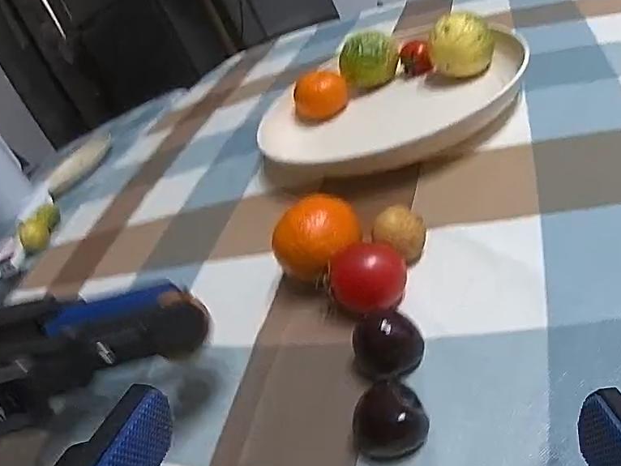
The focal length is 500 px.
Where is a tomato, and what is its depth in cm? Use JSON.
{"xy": [366, 275], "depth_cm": 20.1}
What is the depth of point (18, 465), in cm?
22.2
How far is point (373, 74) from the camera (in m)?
0.372
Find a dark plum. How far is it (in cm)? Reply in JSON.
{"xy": [389, 425], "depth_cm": 15.3}
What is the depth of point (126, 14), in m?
1.866
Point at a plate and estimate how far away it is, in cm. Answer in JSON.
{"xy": [407, 121], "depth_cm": 33.0}
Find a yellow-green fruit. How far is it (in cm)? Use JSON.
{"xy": [461, 44], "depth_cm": 31.9}
